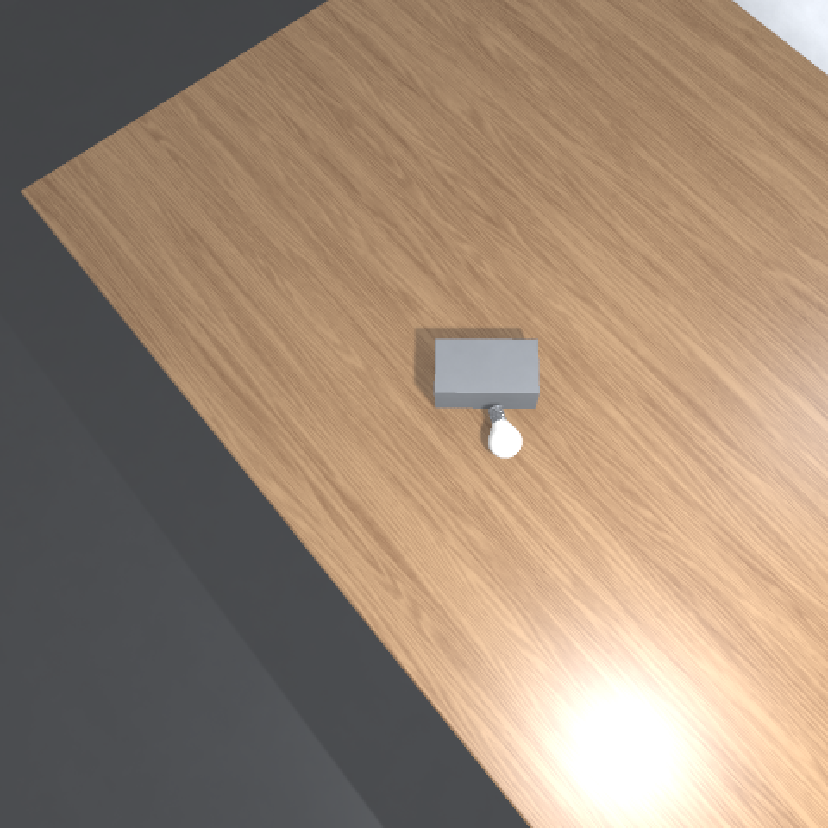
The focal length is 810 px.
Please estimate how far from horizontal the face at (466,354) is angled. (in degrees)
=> 0
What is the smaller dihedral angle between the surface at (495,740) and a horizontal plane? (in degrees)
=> 0
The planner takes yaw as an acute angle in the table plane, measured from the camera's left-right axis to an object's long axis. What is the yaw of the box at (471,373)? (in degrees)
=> 1
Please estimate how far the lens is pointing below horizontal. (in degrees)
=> 70
